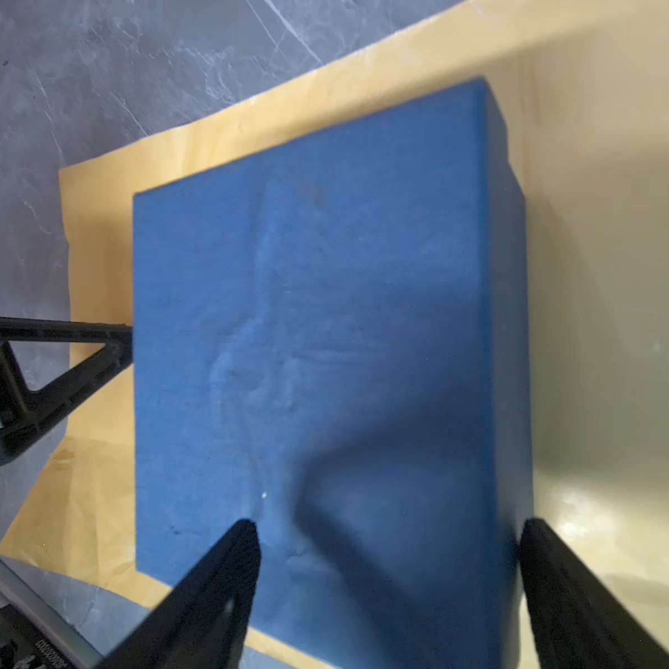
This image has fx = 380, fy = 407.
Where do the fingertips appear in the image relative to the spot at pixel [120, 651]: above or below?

above

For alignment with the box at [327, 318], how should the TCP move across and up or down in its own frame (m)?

0.017 metres left / 0.044 metres up

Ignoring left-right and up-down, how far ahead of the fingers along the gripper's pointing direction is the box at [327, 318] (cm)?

3.0 centimetres

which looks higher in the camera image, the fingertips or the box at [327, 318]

the box at [327, 318]

